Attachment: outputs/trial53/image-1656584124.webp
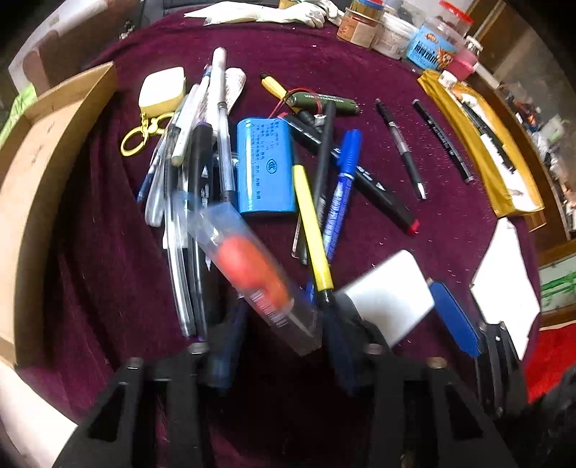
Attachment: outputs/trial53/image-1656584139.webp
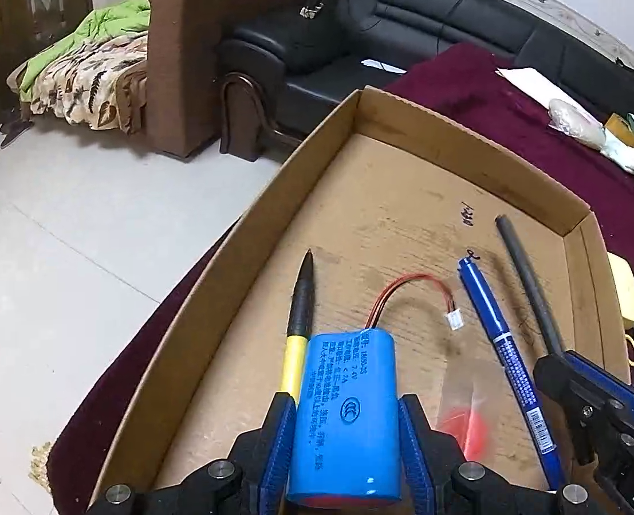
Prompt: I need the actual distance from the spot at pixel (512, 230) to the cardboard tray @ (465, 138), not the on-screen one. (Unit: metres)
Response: My estimate is 0.089 metres.

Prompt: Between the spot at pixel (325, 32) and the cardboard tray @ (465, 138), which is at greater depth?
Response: The spot at pixel (325, 32) sits farther back.

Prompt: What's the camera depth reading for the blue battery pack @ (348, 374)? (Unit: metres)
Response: Roughly 0.115 metres.

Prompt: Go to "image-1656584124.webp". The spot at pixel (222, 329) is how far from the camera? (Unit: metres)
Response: 0.090 metres, roughly.

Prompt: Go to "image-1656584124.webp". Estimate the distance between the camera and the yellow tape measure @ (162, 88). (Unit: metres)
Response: Depth: 0.148 metres.

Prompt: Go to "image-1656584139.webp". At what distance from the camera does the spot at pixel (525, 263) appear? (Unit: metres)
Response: Looks like 0.165 metres.

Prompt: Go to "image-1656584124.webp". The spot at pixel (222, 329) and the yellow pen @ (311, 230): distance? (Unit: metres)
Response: Around 0.073 metres.

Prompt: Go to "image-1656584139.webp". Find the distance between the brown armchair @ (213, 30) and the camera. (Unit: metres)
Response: Maybe 1.031 metres.

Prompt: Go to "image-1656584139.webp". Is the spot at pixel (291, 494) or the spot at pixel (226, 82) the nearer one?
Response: I'd say the spot at pixel (291, 494).

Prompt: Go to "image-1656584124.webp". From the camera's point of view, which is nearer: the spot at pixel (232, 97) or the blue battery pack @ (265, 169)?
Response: The blue battery pack @ (265, 169) is closer to the camera.

